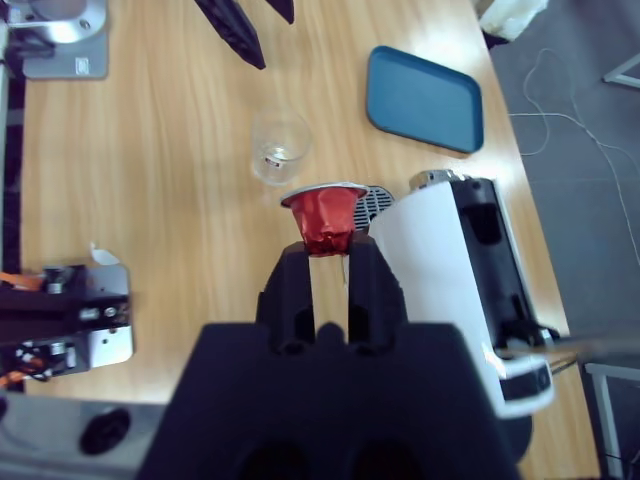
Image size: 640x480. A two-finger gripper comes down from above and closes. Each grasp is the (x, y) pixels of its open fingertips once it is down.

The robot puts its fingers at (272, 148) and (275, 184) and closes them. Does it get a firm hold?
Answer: Yes

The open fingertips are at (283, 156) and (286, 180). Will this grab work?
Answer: Yes

